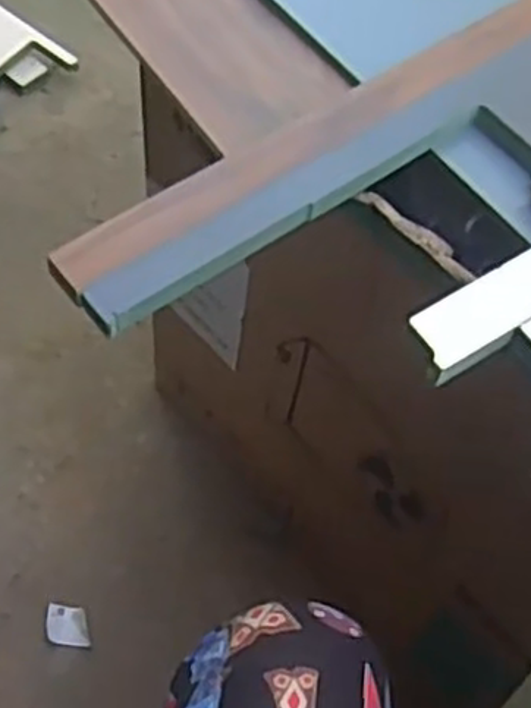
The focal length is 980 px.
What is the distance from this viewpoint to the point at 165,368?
116.4 cm

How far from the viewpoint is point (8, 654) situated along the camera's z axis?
40.03 inches

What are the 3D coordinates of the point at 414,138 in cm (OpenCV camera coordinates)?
(9.2, -13.3, 61.8)

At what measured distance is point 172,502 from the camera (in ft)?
3.69

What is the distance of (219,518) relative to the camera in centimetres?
111.8

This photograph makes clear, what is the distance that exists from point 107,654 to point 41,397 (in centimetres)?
33.4

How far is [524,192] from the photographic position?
24.19 inches

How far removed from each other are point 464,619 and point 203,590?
12.81 inches

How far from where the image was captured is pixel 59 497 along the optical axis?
1124 mm

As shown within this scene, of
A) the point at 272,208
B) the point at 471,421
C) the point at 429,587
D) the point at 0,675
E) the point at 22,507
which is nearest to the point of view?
the point at 272,208

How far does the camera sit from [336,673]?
1.635 ft

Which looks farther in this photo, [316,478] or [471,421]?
[316,478]

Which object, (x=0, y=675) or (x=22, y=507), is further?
(x=22, y=507)

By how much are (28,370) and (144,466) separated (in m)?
0.20

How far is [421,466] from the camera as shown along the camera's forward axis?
0.81 metres

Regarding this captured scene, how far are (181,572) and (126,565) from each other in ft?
0.20

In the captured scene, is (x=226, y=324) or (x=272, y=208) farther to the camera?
(x=226, y=324)

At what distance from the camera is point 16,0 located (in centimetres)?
156.9

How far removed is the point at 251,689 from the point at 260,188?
0.28 meters

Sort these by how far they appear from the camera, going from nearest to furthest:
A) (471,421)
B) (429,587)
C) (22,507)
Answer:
1. (471,421)
2. (429,587)
3. (22,507)

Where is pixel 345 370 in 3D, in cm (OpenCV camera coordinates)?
(6.7, 1.4, 82.2)

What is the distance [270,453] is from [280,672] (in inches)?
21.24

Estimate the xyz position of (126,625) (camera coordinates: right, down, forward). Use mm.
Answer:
(-149, 292, 1043)
